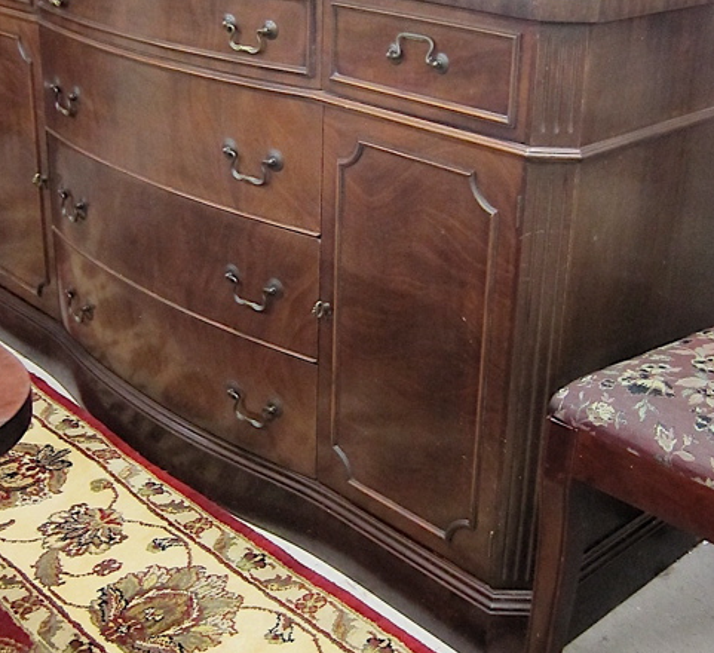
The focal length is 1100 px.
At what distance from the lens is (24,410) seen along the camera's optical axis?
1042mm

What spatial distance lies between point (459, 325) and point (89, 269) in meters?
0.94

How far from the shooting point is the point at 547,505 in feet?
4.54

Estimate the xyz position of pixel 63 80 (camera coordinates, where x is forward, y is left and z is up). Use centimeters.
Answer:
(205, 55, 46)

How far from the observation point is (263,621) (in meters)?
1.66

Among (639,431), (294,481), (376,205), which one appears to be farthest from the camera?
(294,481)

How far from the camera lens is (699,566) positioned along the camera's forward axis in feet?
5.99

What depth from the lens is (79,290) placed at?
2.20 meters

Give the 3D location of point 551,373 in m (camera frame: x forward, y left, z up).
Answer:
(1.44, -0.26, -0.06)

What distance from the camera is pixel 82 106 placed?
78.8 inches

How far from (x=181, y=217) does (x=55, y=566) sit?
1.96 feet

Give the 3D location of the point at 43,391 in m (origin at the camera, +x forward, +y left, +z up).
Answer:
(2.33, 0.66, -0.14)

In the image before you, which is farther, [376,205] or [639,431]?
[376,205]

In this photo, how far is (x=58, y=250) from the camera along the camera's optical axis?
226 centimetres

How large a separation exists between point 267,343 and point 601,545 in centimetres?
60

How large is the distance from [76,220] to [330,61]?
0.81m

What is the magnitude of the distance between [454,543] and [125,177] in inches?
34.1

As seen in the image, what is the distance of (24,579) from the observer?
1.74m

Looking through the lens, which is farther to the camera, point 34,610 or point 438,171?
point 34,610

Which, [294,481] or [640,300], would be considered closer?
[640,300]

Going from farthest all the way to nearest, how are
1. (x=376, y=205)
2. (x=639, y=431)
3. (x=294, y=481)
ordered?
(x=294, y=481), (x=376, y=205), (x=639, y=431)

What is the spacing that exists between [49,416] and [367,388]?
0.88 m

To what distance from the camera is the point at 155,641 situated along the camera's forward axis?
1614 mm
